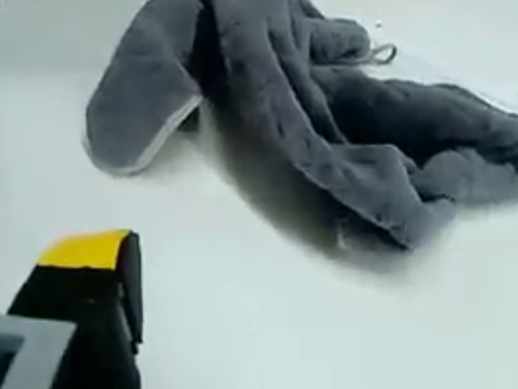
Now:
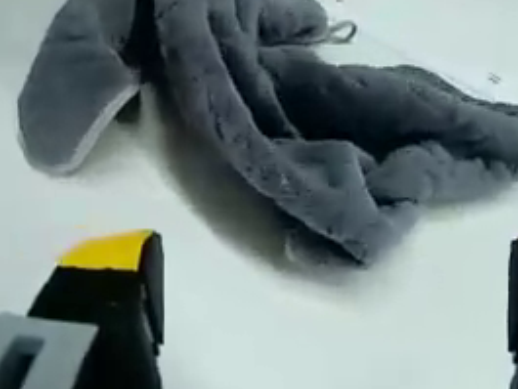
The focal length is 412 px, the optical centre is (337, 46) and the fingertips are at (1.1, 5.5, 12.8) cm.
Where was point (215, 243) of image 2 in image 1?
[269, 233]
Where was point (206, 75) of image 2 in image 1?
[269, 84]
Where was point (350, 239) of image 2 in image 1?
[397, 226]
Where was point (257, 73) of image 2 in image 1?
[311, 87]
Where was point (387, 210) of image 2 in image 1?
[429, 204]
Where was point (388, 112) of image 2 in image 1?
[427, 121]
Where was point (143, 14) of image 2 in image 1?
[204, 33]
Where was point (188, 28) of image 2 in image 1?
[251, 44]
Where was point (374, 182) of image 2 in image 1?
[416, 181]
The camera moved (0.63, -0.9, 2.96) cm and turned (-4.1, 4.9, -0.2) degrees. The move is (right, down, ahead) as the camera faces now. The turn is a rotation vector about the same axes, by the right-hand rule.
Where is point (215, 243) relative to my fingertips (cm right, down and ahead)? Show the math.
In image 1: (269, 233)
Lens distortion: too large to triangulate
Depth by eye: about 18.0 cm
Right of the camera: about -6.0 cm
Down from the camera: about 9.7 cm
Offset = (right, down, depth) - fingertips = (-6.0, 9.7, 18.0) - (1.1, 5.5, 12.8) = (-7.1, 4.2, 5.2) cm
Would the fingertips close on that exact spot? no
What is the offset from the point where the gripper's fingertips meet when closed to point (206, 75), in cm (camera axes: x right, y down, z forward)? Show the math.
In image 1: (269, 84)
Lens distortion: too large to triangulate
Depth by eye: about 19.7 cm
Right of the camera: about -6.5 cm
Down from the camera: about 1.4 cm
Offset = (right, down, depth) - fingertips = (-6.5, 1.4, 19.7) - (1.1, 5.5, 12.8) = (-7.6, -4.1, 6.9) cm
Would the fingertips close on that exact spot? no
